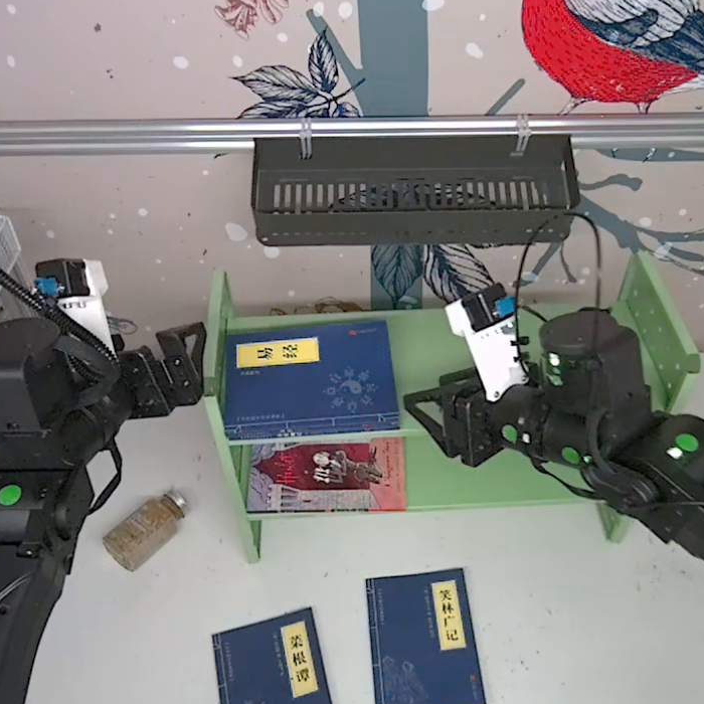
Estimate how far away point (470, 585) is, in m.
0.96
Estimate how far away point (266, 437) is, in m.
0.78
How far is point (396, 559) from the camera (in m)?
0.99
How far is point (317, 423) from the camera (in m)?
0.77
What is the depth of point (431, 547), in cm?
101.5
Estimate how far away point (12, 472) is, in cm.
52.7
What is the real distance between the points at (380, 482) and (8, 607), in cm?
52.1
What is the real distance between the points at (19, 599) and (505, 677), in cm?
61.7
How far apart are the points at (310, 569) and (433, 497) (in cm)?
20.3
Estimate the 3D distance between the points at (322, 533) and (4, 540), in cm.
57.7
